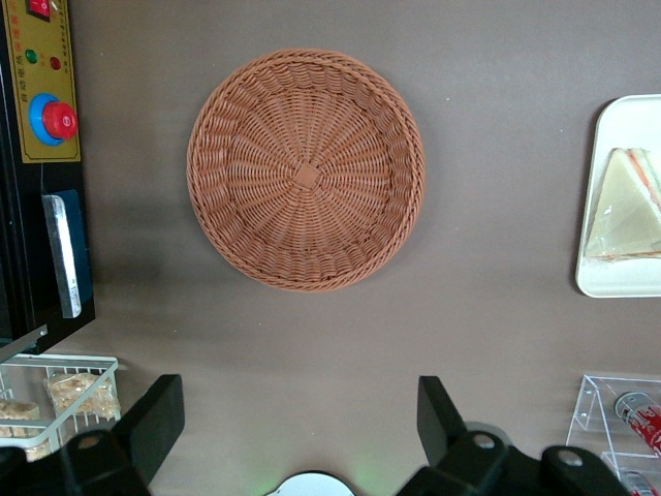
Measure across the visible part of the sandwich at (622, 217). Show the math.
Physical size ≈ 14.6 cm
Edges: (622, 149), (622, 258)
Size in the image = 258 - 149 = 109 px
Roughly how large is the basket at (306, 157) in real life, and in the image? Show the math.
Physical size ≈ 28.9 cm
Edges: (305, 50), (305, 290)
Size in the image = 290 - 50 = 240 px
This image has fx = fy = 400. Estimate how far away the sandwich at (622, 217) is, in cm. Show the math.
Depth = focal length · physical size / size in the image = 400 · 14.6 / 109 = 53.6 cm
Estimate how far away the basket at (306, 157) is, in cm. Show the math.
Depth = focal length · physical size / size in the image = 400 · 28.9 / 240 = 48.2 cm
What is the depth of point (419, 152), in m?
0.470
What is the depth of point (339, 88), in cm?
48.7
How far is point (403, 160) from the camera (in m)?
0.493
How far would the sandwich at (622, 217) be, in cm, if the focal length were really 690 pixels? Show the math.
Depth = focal length · physical size / size in the image = 690 · 14.6 / 109 = 92.4 cm
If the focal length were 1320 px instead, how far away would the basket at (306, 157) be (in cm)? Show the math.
Depth = focal length · physical size / size in the image = 1320 · 28.9 / 240 = 158.9 cm
